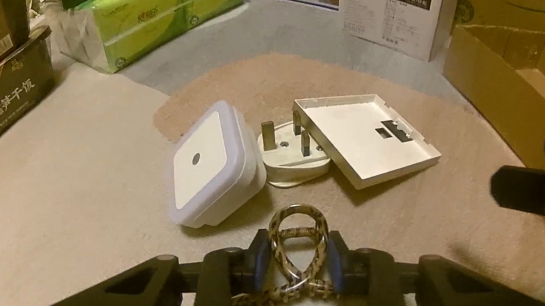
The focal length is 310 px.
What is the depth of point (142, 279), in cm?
8.1
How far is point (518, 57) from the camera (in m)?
0.32
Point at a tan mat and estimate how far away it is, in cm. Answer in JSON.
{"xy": [390, 223], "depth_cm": 18.8}
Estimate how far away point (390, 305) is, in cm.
6.8
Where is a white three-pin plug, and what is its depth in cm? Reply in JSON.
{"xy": [292, 157], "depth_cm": 19.9}
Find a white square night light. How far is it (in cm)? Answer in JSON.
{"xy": [214, 166], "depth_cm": 15.8}
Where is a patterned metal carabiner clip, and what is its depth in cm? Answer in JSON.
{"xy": [298, 243], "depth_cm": 17.2}
